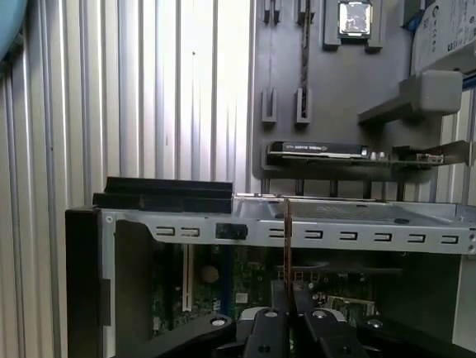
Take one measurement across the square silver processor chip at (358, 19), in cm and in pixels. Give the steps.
True size ≈ 3.3 cm
Opposite edges: (339, 19), (370, 19)
Size in pixels = 370 - 339 = 31 px
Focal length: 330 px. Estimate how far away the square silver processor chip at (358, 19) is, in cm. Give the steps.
Depth = focal length × true size / size in pixels = 330 × 3.3 / 31 = 35.1 cm
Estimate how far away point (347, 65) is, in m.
0.35
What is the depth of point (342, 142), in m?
0.36
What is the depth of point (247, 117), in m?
0.36
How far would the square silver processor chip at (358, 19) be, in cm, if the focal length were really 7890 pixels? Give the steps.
Depth = focal length × true size / size in pixels = 7890 × 3.3 / 31 = 839.9 cm
